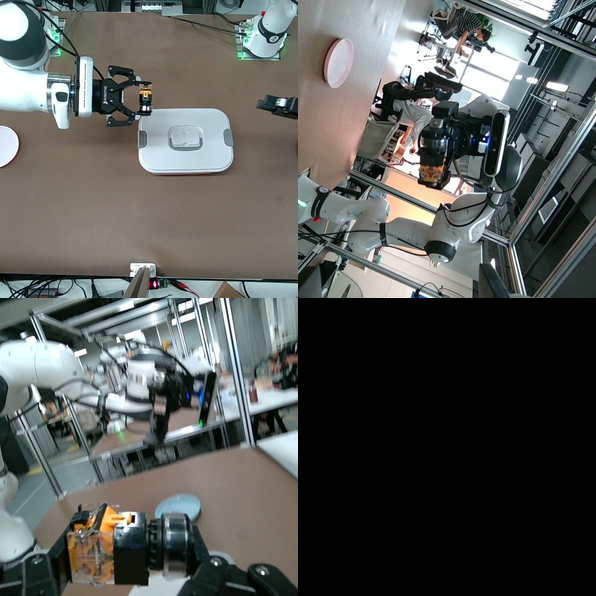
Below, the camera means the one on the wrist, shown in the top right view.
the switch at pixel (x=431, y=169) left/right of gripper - right
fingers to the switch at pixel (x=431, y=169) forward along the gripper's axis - 30 centimeters
